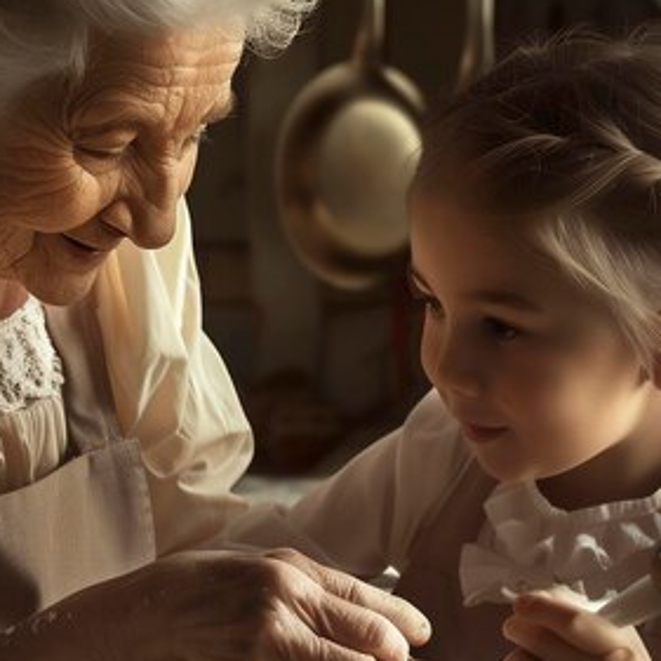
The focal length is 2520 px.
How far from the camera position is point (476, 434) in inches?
71.2

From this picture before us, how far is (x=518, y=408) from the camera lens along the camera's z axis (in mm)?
1776

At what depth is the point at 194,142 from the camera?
1838 millimetres

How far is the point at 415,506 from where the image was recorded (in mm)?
2023

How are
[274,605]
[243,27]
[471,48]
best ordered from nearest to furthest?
1. [274,605]
2. [243,27]
3. [471,48]

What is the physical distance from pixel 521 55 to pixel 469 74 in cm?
133

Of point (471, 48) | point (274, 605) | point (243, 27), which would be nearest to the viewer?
point (274, 605)

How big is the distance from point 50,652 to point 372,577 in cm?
45

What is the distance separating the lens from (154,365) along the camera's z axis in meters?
2.03

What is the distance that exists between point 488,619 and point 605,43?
45 centimetres

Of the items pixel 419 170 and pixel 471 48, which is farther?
pixel 471 48

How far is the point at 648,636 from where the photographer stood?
71.9 inches

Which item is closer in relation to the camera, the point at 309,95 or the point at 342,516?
the point at 342,516

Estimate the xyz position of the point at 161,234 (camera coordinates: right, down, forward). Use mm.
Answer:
(-122, -69, 1812)

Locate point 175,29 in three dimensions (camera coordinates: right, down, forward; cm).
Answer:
(-11, -21, 174)

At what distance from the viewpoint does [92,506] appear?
1972 mm

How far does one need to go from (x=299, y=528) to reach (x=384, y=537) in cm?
7

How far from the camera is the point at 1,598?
1893mm

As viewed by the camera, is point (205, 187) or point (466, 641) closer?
point (466, 641)

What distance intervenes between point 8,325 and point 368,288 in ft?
4.84

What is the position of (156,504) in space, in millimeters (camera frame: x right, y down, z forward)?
(-143, 143, 2068)

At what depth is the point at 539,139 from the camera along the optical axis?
183cm

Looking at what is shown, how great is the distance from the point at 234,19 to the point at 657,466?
462 millimetres
